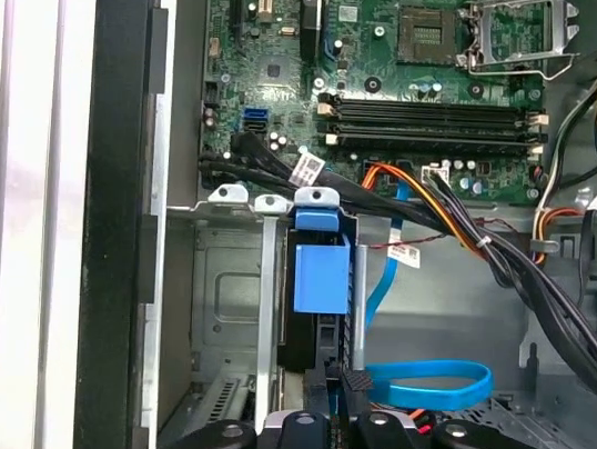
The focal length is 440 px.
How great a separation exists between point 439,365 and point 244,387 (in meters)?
0.14

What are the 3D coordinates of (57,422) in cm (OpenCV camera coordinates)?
(-17.7, 14.6, 32.4)

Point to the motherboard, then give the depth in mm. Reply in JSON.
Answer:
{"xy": [397, 71], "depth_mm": 314}

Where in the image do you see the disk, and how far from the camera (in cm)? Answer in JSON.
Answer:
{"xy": [321, 282], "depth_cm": 16.9}

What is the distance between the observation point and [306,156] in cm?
23.7

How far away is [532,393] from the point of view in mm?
319

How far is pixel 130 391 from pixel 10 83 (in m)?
0.29

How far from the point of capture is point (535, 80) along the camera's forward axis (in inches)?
12.27

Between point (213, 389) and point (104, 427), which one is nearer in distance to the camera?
point (104, 427)

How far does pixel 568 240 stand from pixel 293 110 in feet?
0.66

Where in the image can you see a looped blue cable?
(426, 383)

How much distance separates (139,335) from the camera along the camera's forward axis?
0.16 m

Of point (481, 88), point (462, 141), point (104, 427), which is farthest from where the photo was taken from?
point (481, 88)

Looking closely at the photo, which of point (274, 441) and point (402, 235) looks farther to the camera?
point (402, 235)

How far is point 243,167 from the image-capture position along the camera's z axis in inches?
10.27

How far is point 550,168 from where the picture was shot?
1.011 ft

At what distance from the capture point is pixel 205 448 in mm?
102

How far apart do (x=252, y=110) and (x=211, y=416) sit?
0.643 feet

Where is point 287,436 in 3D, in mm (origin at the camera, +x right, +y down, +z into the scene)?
(-3, 51, 107)

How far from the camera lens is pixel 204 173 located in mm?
302
